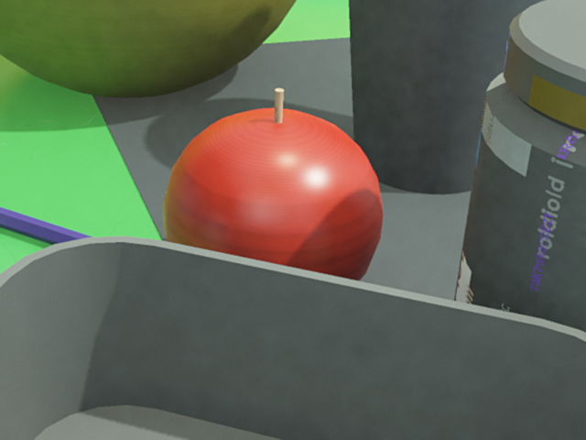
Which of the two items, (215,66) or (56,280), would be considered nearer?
(56,280)

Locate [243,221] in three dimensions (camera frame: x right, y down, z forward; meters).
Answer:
(-0.014, 0.000, 0.297)

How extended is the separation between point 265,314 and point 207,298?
15mm

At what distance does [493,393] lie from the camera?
0.254 m

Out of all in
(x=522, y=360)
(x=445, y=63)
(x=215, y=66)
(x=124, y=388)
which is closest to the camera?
(x=522, y=360)

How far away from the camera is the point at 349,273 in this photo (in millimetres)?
312

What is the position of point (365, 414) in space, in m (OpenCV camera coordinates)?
(0.019, 0.050, 0.269)

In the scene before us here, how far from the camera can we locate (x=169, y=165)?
1.395 ft

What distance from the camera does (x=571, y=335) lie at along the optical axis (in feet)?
0.786

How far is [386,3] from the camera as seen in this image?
37.8cm

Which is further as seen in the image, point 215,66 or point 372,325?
point 215,66

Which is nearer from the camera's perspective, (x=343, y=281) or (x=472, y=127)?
(x=343, y=281)

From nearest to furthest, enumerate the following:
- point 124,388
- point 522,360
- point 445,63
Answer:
point 522,360 → point 124,388 → point 445,63

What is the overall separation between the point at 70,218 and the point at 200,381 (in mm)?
127

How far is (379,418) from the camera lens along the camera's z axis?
0.268 metres

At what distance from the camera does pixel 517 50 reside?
250 millimetres

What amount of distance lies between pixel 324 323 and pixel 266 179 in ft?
0.181

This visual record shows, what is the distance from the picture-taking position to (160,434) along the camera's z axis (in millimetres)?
280

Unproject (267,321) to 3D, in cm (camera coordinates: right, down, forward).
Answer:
(-0.6, 2.5, 26.4)

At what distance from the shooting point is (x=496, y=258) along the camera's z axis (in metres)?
0.265

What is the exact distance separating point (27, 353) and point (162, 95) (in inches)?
9.53

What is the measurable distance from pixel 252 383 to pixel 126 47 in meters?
0.199

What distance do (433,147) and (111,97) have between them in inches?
6.33
